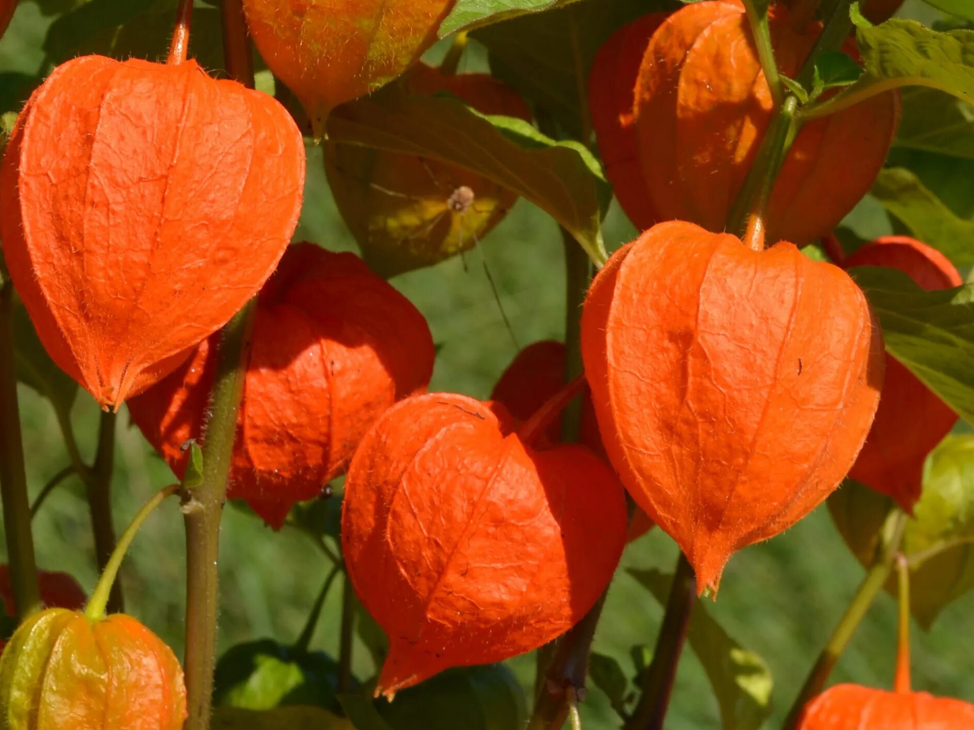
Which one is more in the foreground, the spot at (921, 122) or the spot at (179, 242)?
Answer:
spot at (179, 242)
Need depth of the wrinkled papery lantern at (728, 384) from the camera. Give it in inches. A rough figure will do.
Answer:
16
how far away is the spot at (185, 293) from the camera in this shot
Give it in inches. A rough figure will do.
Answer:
16
